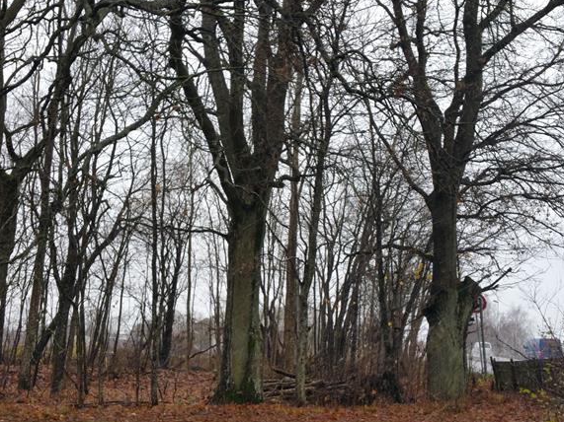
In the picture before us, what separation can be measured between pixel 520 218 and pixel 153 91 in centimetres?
1051

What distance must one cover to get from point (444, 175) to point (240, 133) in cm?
576

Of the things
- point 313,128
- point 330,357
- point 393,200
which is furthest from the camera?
point 393,200

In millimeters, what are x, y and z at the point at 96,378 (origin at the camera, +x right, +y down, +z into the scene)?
(-5632, 5079, 20552)

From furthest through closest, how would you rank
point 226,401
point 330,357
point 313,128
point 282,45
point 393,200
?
point 393,200, point 330,357, point 226,401, point 313,128, point 282,45

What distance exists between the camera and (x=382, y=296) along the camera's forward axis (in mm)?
17587

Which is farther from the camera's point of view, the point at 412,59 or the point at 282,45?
the point at 412,59

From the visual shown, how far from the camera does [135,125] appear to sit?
7683 millimetres

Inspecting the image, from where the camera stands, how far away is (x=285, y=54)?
7.88m

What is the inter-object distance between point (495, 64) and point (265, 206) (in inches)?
207

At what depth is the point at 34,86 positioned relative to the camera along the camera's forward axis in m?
18.3

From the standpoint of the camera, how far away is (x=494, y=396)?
17734mm

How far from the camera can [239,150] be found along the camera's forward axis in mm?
13818

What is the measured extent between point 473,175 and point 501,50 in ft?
10.1

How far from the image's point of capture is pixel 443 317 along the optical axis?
15.6m

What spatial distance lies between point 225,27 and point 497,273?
558 inches

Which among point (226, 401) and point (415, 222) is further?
point (415, 222)

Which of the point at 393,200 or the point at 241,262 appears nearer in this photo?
the point at 241,262

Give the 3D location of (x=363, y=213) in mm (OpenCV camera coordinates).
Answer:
(2611, 80, 21902)

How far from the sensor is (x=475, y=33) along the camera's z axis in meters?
14.4

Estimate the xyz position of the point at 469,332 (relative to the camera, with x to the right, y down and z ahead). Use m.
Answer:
(4.89, 3.18, 17.98)

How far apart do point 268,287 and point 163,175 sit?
1280 centimetres

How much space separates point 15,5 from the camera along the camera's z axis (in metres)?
9.91
